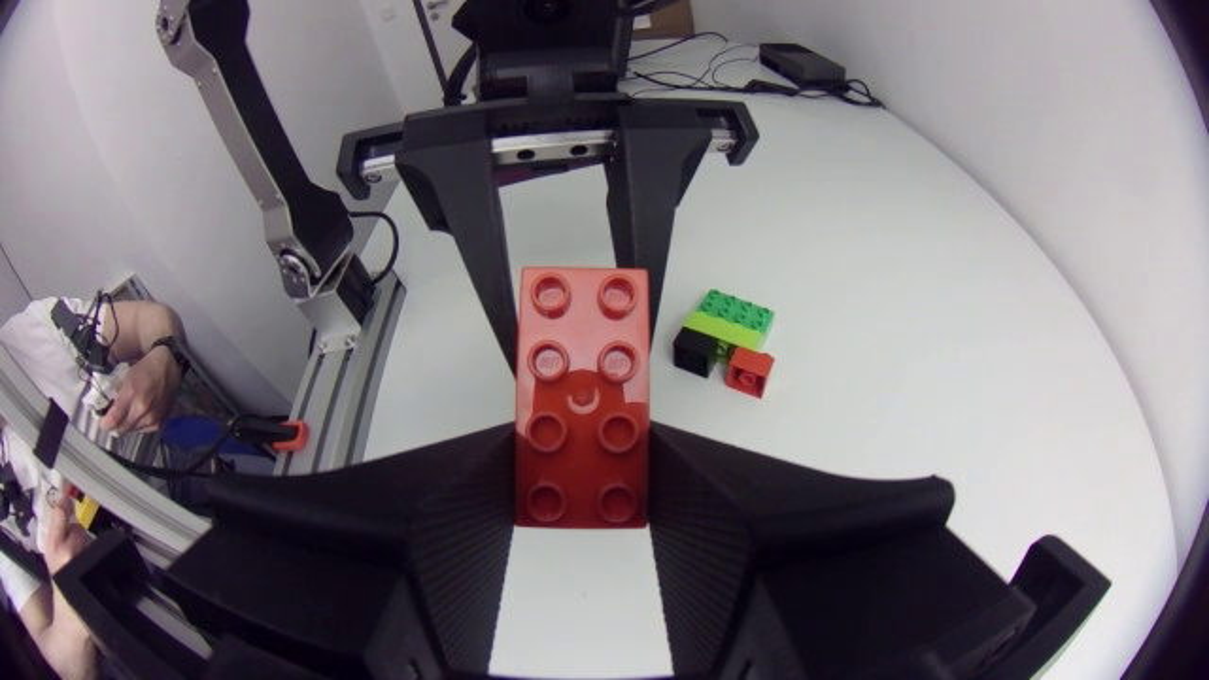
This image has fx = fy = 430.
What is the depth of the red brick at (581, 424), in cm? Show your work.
Actual size ~ 6.1 cm
Opposite edges: (581, 269), (581, 527)
Size in pixels = 527 - 269 = 258 px
Depth = focal length * actual size / size in pixels = 430 * 6.1 / 258 = 10.2 cm
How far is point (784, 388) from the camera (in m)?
0.317
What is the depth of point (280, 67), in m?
1.242
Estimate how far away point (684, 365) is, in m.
0.344
